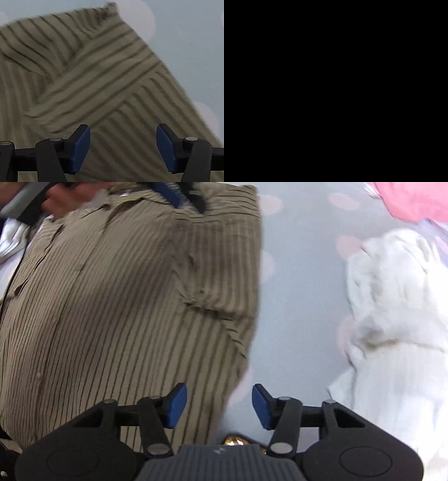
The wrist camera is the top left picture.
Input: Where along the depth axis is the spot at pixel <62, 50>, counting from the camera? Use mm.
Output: Around 227 millimeters
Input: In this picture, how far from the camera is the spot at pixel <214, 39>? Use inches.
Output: Around 10.8 inches
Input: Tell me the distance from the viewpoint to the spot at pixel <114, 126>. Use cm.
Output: Around 22.4 centimeters
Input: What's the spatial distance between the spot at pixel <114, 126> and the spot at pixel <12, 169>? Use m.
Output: Around 0.148 meters
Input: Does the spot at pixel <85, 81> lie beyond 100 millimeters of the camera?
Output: Yes
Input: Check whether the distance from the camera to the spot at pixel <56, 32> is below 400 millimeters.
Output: Yes
